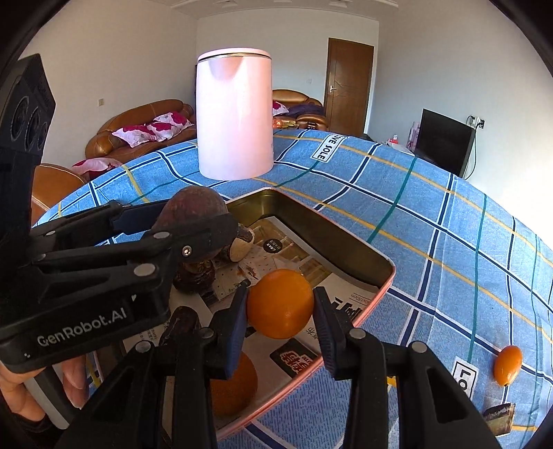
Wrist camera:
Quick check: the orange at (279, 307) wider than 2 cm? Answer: Yes
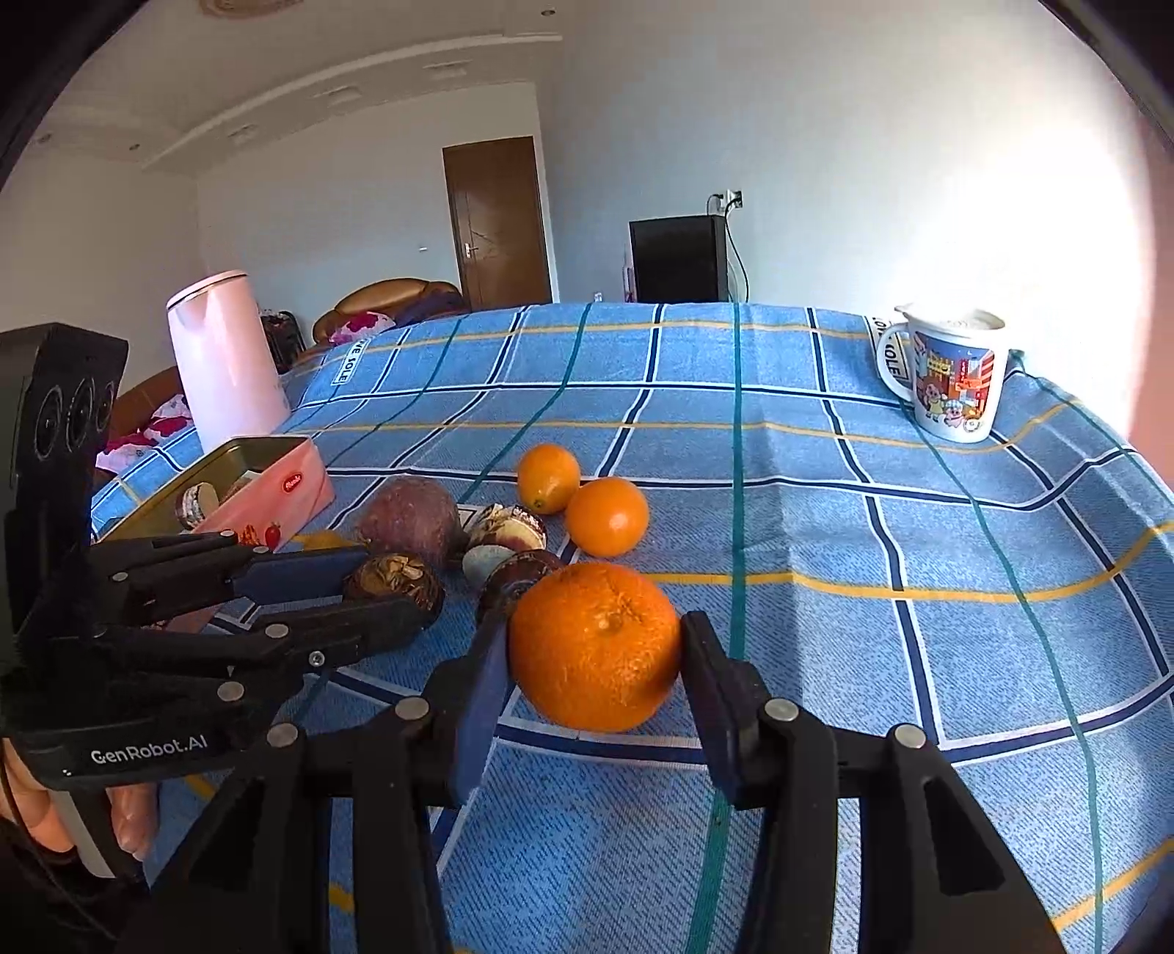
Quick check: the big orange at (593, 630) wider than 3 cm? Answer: Yes
